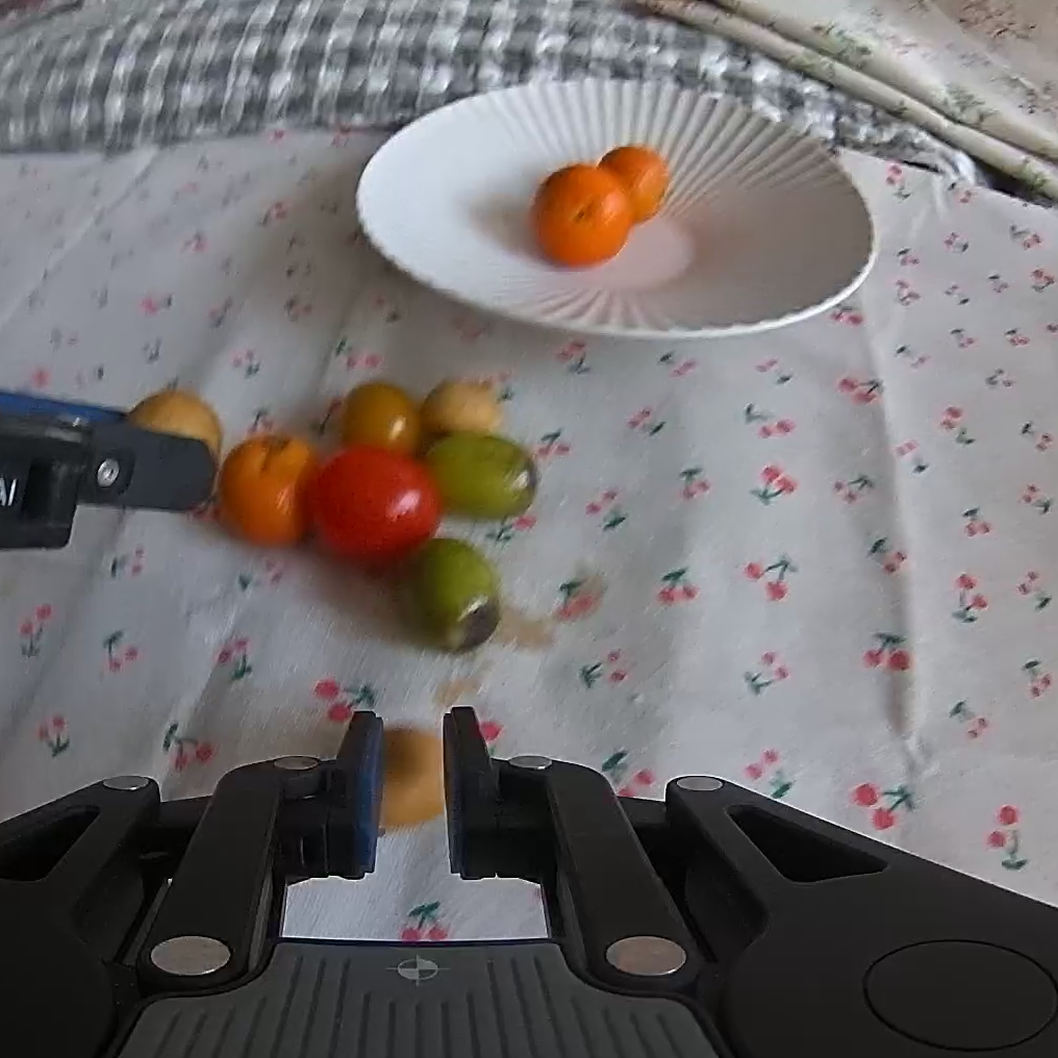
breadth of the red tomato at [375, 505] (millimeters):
39
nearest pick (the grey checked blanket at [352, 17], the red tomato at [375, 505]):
red tomato
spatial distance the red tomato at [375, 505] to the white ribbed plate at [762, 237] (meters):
0.21
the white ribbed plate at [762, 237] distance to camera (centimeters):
29
